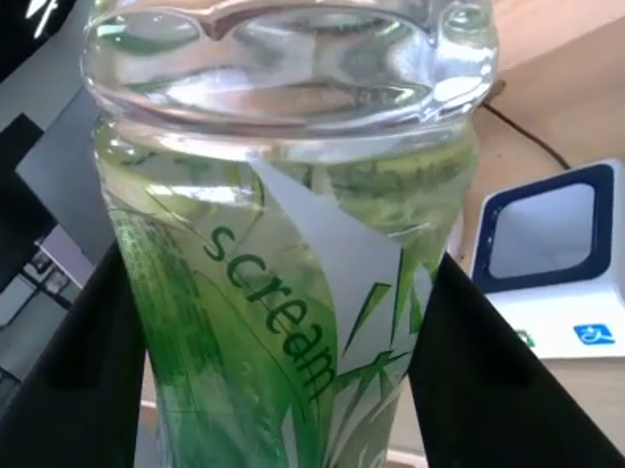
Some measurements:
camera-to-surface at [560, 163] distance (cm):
51.2
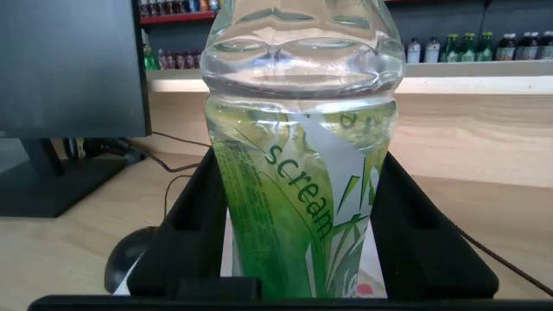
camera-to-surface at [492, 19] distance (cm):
107.8
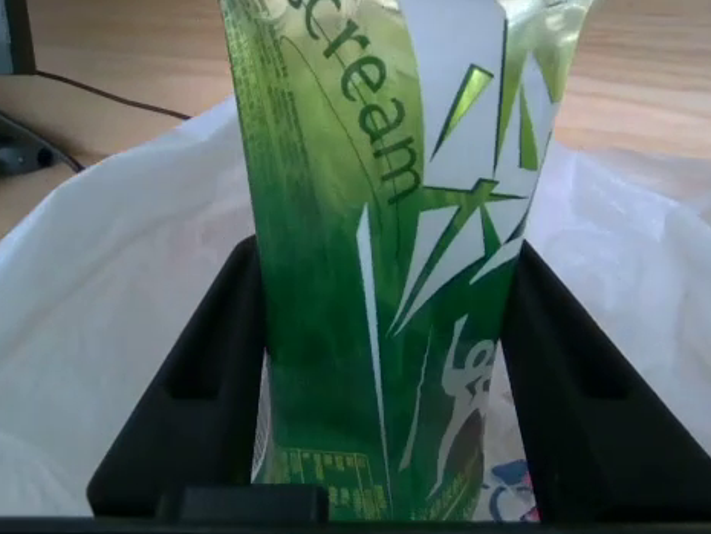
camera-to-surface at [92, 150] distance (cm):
44.1
